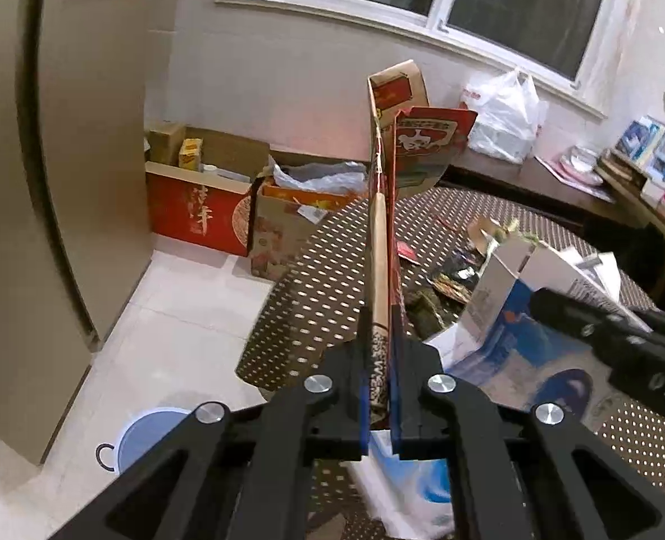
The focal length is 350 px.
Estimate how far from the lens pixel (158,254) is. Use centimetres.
127.5cm

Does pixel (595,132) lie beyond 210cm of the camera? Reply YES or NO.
NO

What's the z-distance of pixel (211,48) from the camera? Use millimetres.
1070mm

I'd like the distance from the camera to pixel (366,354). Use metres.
0.097m

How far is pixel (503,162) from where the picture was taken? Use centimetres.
99.0cm

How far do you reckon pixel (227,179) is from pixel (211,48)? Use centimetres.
52.7cm

